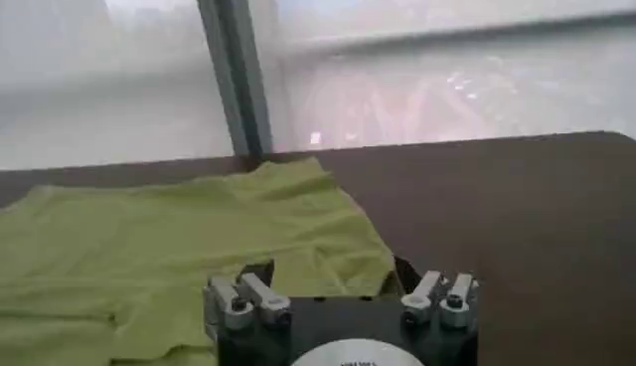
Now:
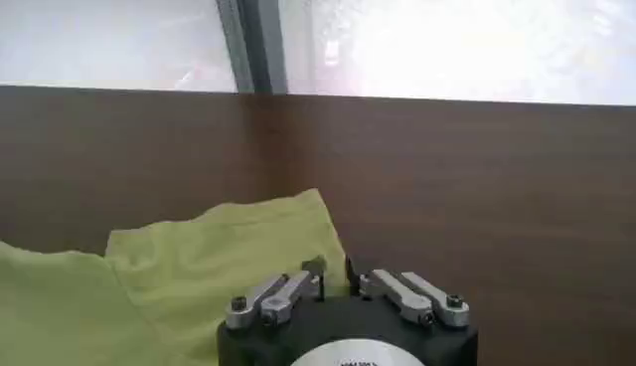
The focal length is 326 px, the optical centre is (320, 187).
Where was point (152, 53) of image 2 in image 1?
[174, 127]
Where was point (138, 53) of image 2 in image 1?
[163, 127]
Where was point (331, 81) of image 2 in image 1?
[305, 143]
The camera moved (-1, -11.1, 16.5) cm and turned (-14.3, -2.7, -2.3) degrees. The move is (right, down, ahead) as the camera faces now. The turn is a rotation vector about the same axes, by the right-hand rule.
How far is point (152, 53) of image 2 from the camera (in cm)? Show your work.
Same point in image 1: (174, 127)
Lens distortion: small
Corrected for the turn = (174, 127) rotated by (14.3, 2.7, 2.3) degrees = (185, 33)
Parallax in x = 185 − 152 = 33 px
Pixels from centre = 185 − 320 = -135 px
Depth = (focal length × move right − pixels from centre × move ahead) / parallax = (326 × (-1) − (-135) × 16.5) / 33 = (-326 − (-2227.5)) / 33 = 1901.5 / 33 = 57.6 cm
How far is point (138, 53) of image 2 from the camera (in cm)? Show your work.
Same point in image 1: (163, 127)
Lens distortion: small
Corrected for the turn = (163, 127) rotated by (14.3, 2.7, 2.3) degrees = (174, 33)
Parallax in x = 174 − 138 = 36 px
Pixels from centre = 174 − 320 = -146 px
Depth = (focal length × move right − pixels from centre × move ahead) / parallax = (326 × (-1) − (-146) × 16.5) / 36 = (-326 − (-2409)) / 36 = 2083 / 36 = 57.9 cm
